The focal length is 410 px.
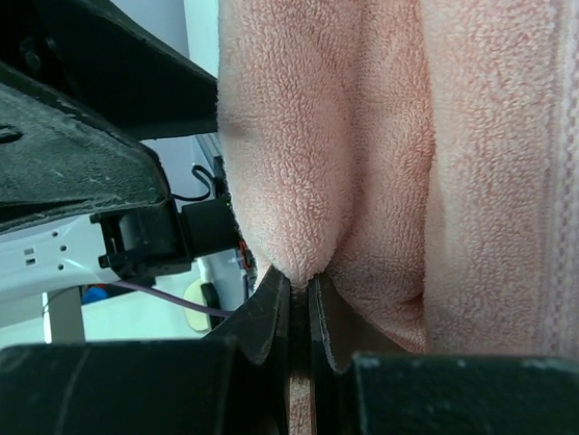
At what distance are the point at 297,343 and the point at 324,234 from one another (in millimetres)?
32

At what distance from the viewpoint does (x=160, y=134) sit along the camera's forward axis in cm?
14.4

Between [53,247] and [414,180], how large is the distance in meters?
0.395

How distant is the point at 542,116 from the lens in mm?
84

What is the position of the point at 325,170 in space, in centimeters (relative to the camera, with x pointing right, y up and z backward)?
(1.1, 1.4, -11.9)

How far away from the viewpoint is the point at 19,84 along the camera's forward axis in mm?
93

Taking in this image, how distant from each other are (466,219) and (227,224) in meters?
0.378

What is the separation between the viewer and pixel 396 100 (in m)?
0.117

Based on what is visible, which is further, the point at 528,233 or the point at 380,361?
the point at 528,233

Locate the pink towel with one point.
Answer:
(380, 120)

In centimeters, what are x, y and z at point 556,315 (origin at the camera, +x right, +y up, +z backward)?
(6.3, -2.3, -9.4)

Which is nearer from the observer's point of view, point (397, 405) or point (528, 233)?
point (397, 405)

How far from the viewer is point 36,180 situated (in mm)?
107

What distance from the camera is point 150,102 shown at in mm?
138

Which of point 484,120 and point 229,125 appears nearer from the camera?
point 484,120

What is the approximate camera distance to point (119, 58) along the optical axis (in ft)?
0.433

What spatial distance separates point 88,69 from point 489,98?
0.123 meters

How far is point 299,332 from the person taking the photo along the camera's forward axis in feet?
0.384
